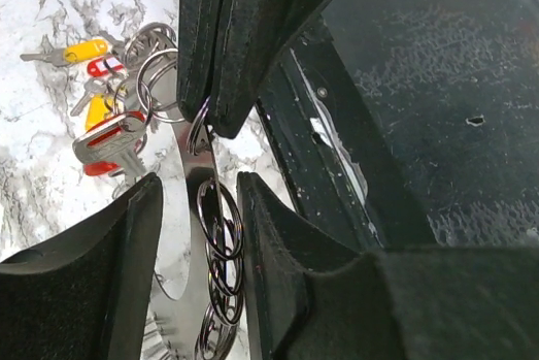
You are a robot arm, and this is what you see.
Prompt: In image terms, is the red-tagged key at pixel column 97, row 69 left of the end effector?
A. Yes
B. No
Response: A

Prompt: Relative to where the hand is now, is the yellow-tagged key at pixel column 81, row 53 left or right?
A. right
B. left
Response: B

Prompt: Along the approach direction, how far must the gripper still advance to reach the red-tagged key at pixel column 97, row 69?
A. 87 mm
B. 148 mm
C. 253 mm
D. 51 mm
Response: C

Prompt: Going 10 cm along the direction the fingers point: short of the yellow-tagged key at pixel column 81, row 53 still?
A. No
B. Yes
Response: B

